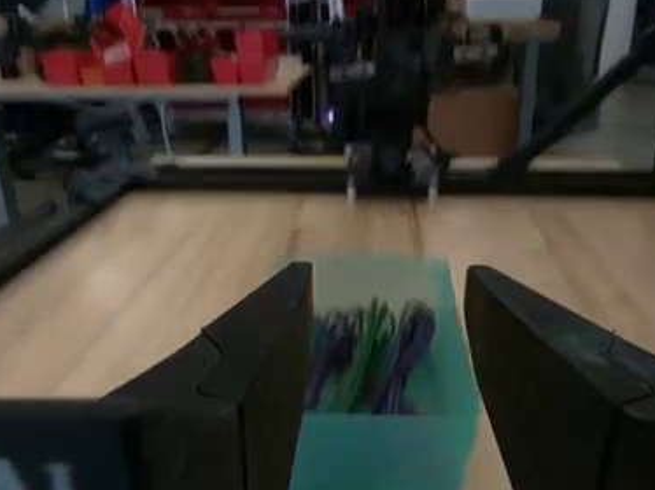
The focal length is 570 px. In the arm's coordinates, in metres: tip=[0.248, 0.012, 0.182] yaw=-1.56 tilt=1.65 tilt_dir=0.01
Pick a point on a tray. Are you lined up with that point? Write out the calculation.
Tray: pixel (379, 447)
Spot straight below the gripper: below the picture
Gap right in the picture ≈ 0.005 m
Gap up in the picture ≈ 0.124 m
Picture right, in the arm's axes = (cos(yaw), sin(yaw)) = (cos(-1.56), sin(-1.56)) = (0.011, -1.000)
Picture up, in the arm's axes = (-sin(yaw), cos(yaw)) = (1.000, 0.011)
Move = gap right × picture right + gap up × picture up = 0.005 × (0.011, -1.000) + 0.124 × (1.000, 0.011) = (0.124, -0.004) m
Target = tip + move = (0.248, 0.012) + (0.124, -0.004) = (0.372, 0.008) m
Length of the move = √(0.124² + (-0.004)²) = 0.124 m
Lined up (within 0.02 m)? 0.124 ≥ 0.02, so no
